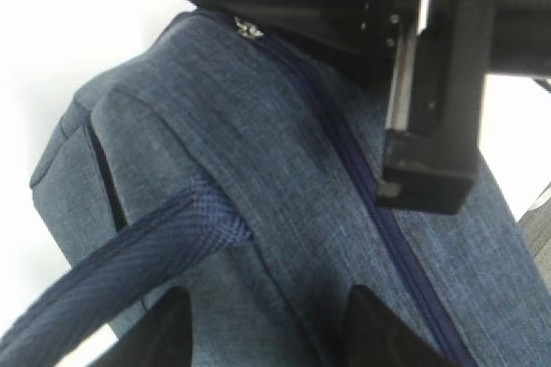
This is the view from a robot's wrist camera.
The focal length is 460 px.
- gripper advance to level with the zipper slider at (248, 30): 4.0 cm
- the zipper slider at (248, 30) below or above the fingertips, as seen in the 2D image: above
